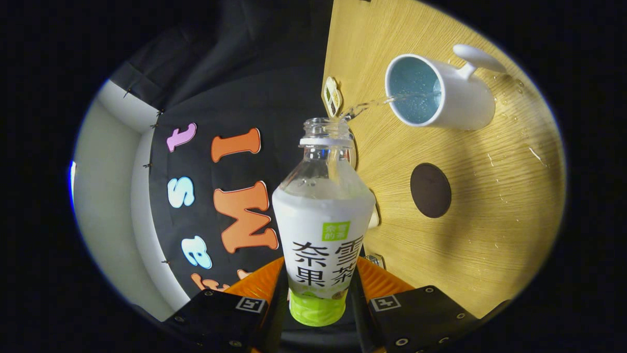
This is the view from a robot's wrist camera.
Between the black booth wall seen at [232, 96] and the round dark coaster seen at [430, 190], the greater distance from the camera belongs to the black booth wall.
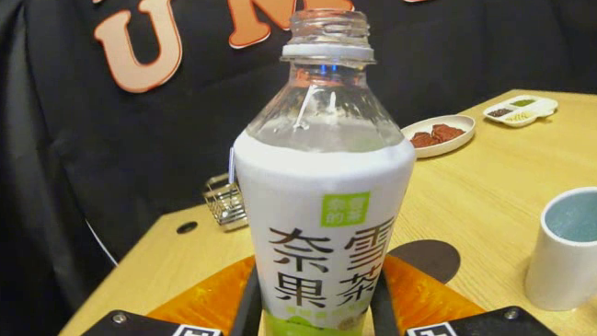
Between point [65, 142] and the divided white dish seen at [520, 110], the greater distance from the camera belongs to point [65, 142].
